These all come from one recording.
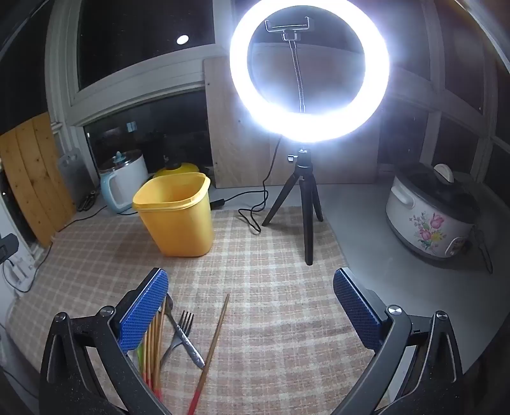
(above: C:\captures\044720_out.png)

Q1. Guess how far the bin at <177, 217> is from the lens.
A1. It's about 31.3 centimetres away.

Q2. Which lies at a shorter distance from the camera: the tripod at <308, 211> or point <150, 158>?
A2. It looks like the tripod at <308, 211> is nearer.

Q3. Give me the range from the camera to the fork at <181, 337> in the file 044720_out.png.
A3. 24.6 centimetres or so.

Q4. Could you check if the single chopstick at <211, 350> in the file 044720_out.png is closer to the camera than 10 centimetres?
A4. No.

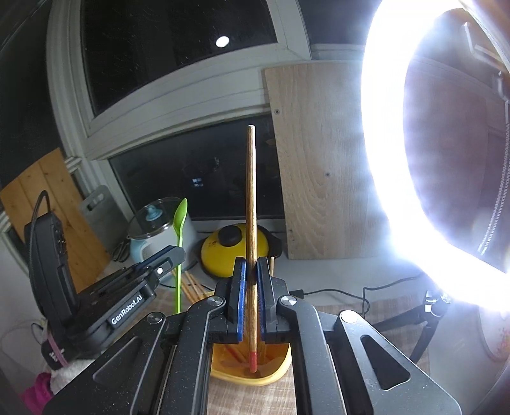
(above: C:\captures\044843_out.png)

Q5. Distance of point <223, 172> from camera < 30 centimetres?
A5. No.

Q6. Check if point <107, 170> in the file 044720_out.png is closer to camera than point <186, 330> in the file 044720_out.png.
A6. No.

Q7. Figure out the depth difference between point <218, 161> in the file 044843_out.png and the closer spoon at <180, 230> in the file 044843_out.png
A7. About 28.9 centimetres further away.

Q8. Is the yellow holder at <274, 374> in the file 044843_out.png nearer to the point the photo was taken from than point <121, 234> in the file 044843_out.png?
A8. Yes.

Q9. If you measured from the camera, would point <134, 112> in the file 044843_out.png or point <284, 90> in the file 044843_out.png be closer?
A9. Point <284, 90> in the file 044843_out.png sits closer.

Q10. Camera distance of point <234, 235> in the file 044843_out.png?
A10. 38.2 centimetres or so.

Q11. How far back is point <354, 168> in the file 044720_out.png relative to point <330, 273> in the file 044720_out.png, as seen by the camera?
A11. About 24.4 centimetres.

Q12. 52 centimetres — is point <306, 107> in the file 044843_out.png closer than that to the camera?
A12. Yes.

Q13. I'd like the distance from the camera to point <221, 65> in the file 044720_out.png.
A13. Somewhere near 43.1 centimetres.

